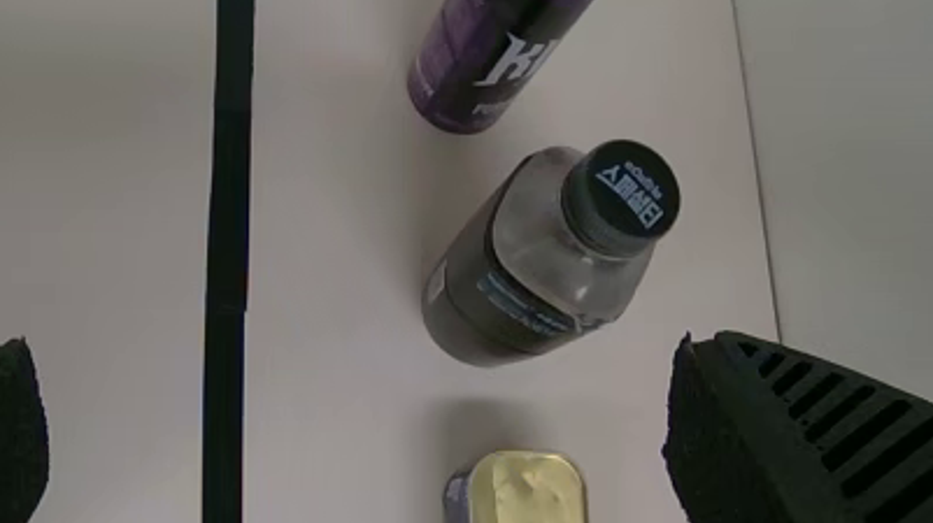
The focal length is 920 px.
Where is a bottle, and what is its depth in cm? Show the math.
Pixel: (547, 263)
Edge pixels: (485, 203), (625, 307)
Span in the image = sqrt((625 - 485)**2 + (307 - 203)**2) = 174 px
Real span ~ 6.9 cm
Depth = focal length * real span / span in the image = 920 * 6.9 / 174 = 36.5 cm
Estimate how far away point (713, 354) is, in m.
0.101
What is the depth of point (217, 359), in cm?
43.1
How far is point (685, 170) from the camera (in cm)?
53.7
